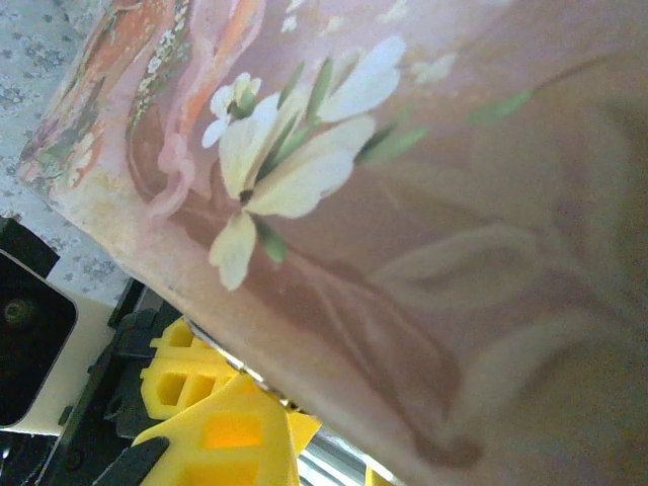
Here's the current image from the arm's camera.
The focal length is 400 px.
front-most of pixel (389, 419), pixel (70, 271) - Pixel (389, 419)
distance camera to pixel (41, 37) - 606 mm
distance to pixel (39, 39) minus distance to pixel (398, 393) - 551 mm
pixel (49, 57)/pixel (168, 332) farther from lens - Pixel (49, 57)
range pixel (39, 39) to pixel (398, 393) - 787 mm
